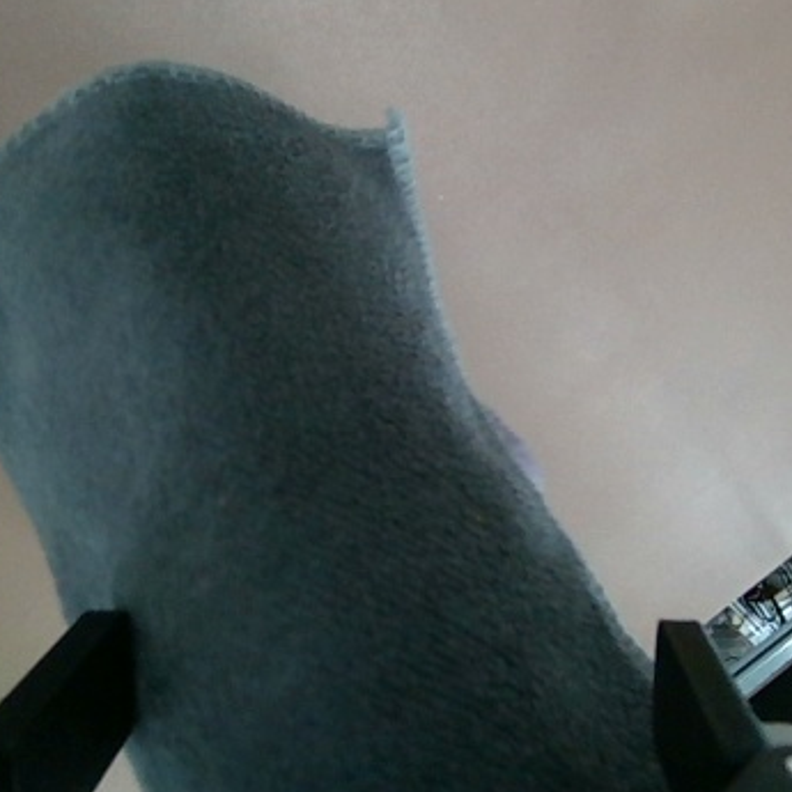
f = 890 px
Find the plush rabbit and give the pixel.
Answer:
I can't spot any plush rabbit.
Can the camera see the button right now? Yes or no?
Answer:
no
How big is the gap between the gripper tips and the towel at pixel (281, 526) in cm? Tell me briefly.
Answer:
Around 4 cm, I'd say.
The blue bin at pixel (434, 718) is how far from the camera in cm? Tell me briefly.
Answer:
I can't find the blue bin in this picture.
